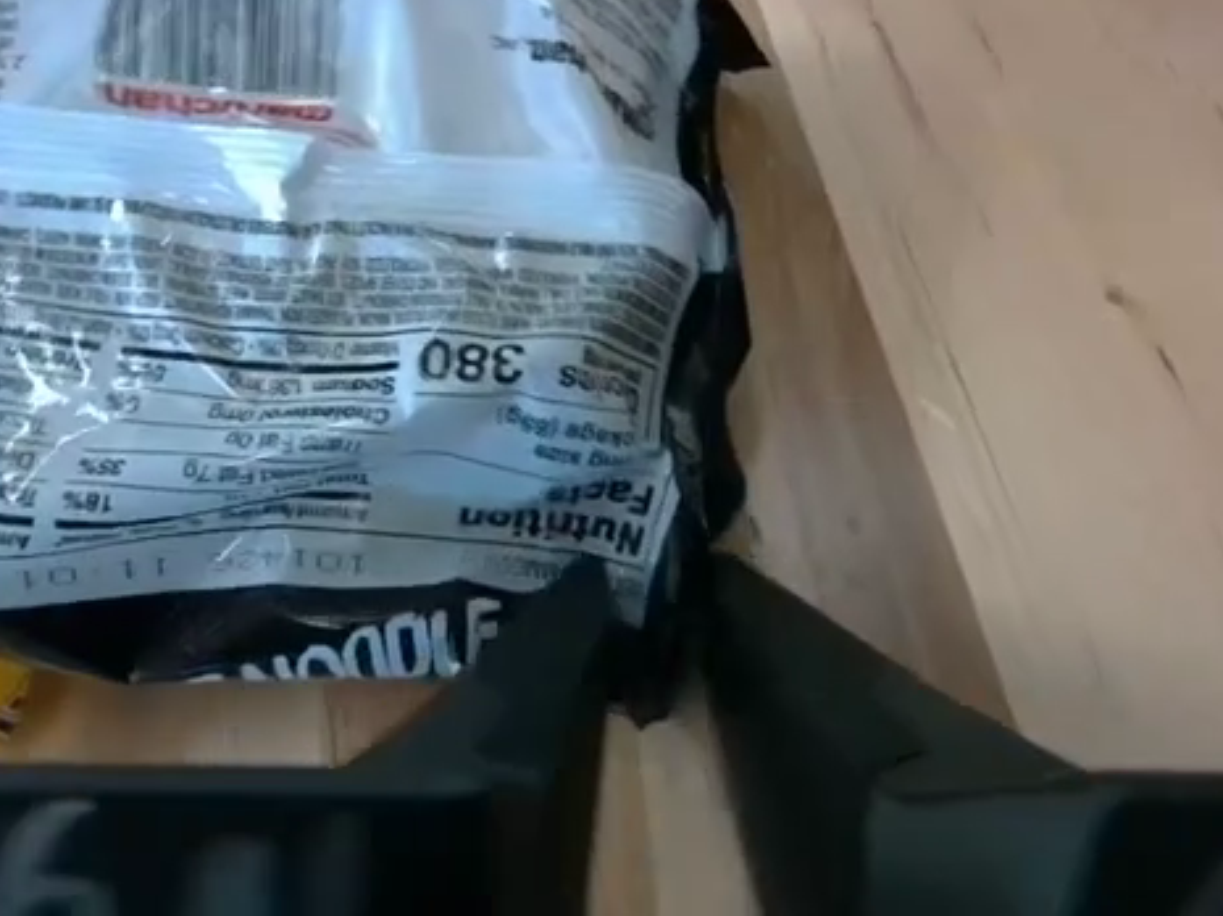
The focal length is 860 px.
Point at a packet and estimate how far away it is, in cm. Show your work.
Position in the image: (198, 417)
Opposite edges: (196, 679), (258, 129)
Apparent span = sqrt((258 - 196)^2 + (679 - 129)^2) = 553 px
Physical span: about 6.3 cm
Distance = focal length * physical span / apparent span = 860 * 6.3 / 553 = 9.8 cm
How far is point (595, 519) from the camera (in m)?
0.10
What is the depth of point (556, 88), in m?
0.10
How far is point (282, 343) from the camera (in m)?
0.09
